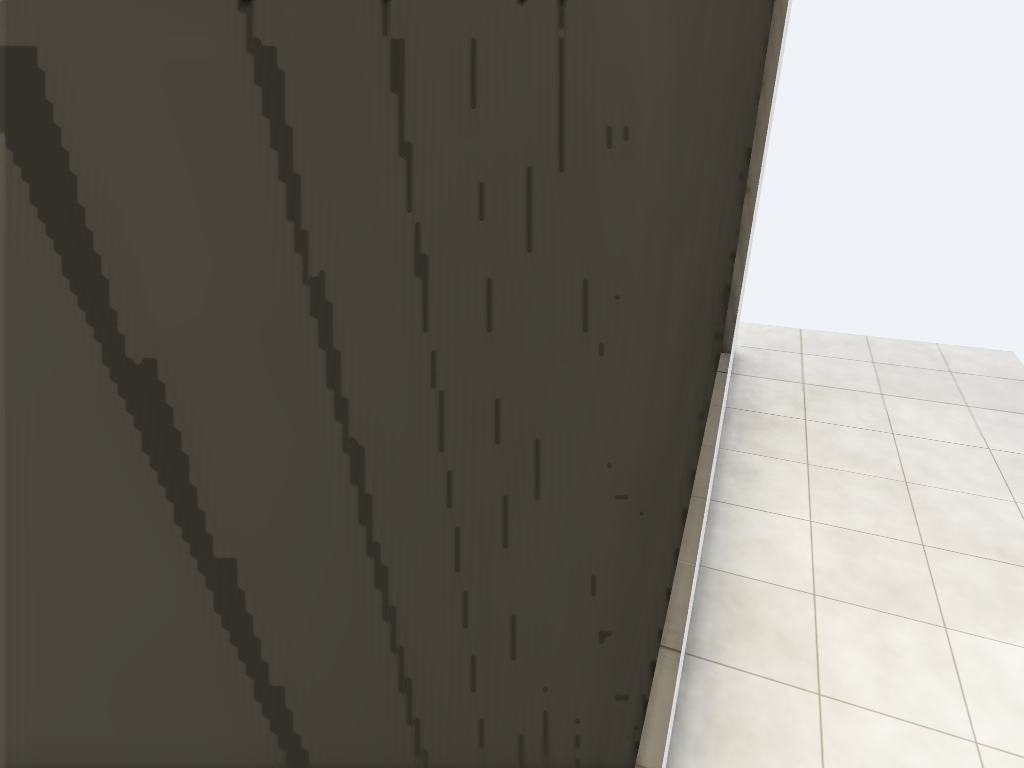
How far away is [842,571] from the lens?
1620 millimetres

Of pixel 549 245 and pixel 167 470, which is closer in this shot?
pixel 167 470

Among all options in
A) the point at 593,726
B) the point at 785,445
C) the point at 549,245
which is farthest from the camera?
the point at 785,445

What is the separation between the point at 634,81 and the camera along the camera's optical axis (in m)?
0.258

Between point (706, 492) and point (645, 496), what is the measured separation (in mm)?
1475

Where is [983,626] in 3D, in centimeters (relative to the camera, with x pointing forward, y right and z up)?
(145.1, 119.2, -61.3)

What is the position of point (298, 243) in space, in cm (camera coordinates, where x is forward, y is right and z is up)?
(8.2, -3.1, 2.0)

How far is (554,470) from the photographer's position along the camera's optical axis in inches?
9.16

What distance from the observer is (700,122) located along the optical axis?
51.9cm

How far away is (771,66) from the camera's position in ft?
7.141

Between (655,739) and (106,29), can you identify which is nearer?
(106,29)

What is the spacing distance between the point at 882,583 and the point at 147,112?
193.8 cm

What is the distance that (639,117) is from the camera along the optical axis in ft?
0.916

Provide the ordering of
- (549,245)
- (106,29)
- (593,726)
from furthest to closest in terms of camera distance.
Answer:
1. (593,726)
2. (549,245)
3. (106,29)

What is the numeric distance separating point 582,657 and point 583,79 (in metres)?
0.329

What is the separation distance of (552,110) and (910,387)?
2831mm

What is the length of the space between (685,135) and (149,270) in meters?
0.452

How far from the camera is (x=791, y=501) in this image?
6.150 ft

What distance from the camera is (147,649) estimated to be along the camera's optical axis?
0.069 m

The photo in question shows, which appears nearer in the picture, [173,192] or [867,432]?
[173,192]

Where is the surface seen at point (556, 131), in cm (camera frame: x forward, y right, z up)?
(17.4, 1.3, 7.7)

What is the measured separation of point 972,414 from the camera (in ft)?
7.384

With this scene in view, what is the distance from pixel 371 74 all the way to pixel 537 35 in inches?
3.05
